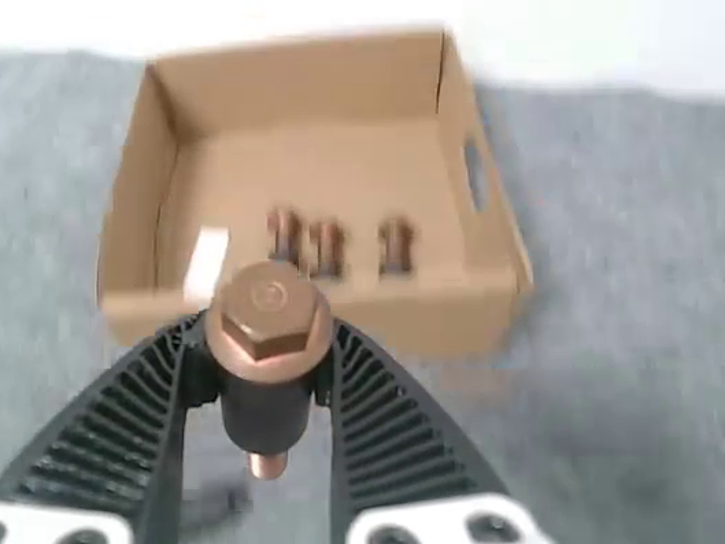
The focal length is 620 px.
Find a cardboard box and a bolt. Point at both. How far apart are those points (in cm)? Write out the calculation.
Cardboard box: pixel (358, 129), depth ≈ 42.4 cm
Bolt: pixel (394, 232), depth ≈ 34.9 cm
Gap in the image plane ≈ 7.0 cm
Depth gap = 42.4 − 34.9 = 7.5 cm
Distance = √(gap in the image plane² + depth gap²) = √(7.0² + 7.5²) = 10.3 cm
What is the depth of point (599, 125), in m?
0.410
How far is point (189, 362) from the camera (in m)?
0.113
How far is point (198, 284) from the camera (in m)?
0.353
